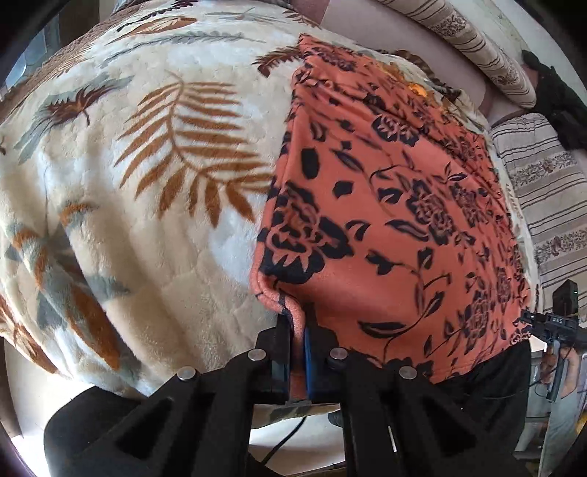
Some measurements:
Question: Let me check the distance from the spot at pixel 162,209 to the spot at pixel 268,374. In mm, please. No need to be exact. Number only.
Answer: 98

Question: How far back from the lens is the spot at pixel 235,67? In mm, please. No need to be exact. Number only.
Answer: 181

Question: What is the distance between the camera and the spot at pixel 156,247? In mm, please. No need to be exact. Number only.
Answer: 101

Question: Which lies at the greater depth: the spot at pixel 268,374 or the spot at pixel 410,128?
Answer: spot at pixel 410,128

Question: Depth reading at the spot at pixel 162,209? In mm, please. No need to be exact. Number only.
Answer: 107

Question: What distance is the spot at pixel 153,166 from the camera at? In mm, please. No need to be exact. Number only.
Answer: 112

